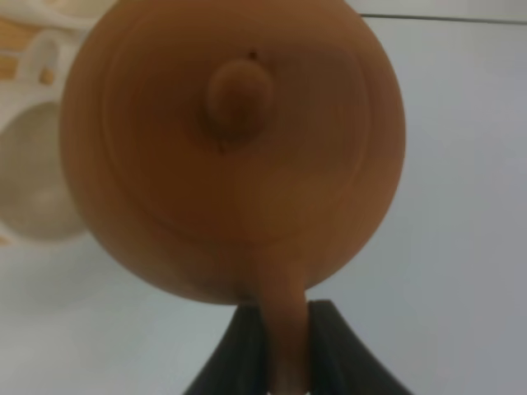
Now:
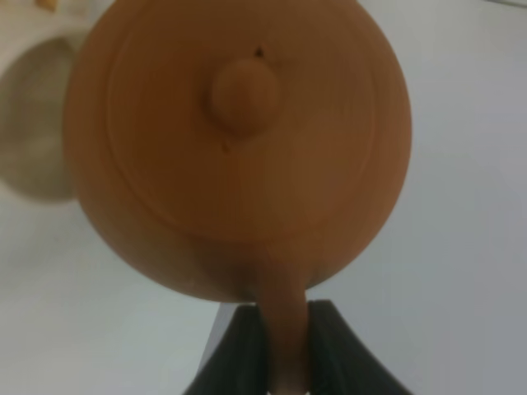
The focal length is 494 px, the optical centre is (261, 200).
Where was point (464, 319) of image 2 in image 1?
[475, 323]
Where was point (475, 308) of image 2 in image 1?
[485, 311]
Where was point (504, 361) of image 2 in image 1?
[524, 362]
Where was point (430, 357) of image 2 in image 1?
[447, 365]
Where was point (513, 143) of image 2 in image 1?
[495, 147]
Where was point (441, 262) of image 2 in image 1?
[444, 269]
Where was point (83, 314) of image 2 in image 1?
[103, 351]
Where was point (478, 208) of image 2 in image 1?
[471, 213]
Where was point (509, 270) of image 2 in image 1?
[513, 270]
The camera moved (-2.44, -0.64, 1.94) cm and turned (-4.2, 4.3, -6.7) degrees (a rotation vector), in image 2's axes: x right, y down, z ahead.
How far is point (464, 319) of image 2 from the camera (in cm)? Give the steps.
Match in image 1: (475, 323)
Lens distortion: small
Without the rotation = (475, 323) rotated by (4.2, -4.3, 6.7) degrees = (416, 303)
Shift in x = 416 − 464 = -48 px
Pixels from centre = 416 − 261 = 155 px
Depth = (focal length × move right − pixels from centre × move ahead) / shift = (494 × (-2.44) − 155 × 1.94) / (-48) = (-1205.36 − 300.7) / (-48) = -1506.06 / (-48) = 31.4 cm
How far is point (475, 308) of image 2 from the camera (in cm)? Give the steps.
Match in image 1: (485, 311)
Lens distortion: small
Without the rotation = (485, 311) rotated by (4.2, -4.3, 6.7) degrees = (427, 293)
Shift in x = 427 − 475 = -48 px
Pixels from centre = 427 − 261 = 166 px
Depth = (focal length × move right − pixels from centre × move ahead) / shift = (494 × (-2.44) − 166 × 1.94) / (-48) = (-1205.36 − 322.04) / (-48) = -1527.4 / (-48) = 31.8 cm
